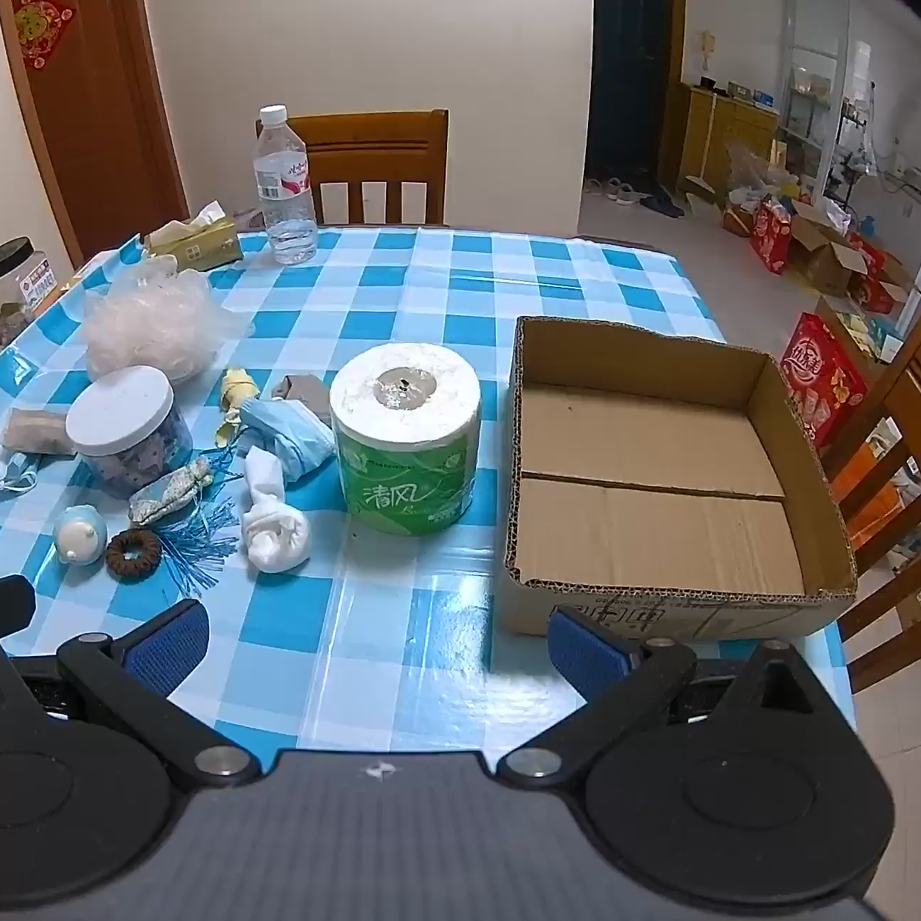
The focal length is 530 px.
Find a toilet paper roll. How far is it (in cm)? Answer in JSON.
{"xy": [404, 401], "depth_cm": 32.1}
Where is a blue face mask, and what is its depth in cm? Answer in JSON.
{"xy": [297, 436], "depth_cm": 40.2}
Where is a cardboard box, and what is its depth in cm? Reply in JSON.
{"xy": [671, 503], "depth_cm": 35.9}
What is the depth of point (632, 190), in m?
2.778
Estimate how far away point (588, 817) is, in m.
0.049
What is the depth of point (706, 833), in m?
0.041
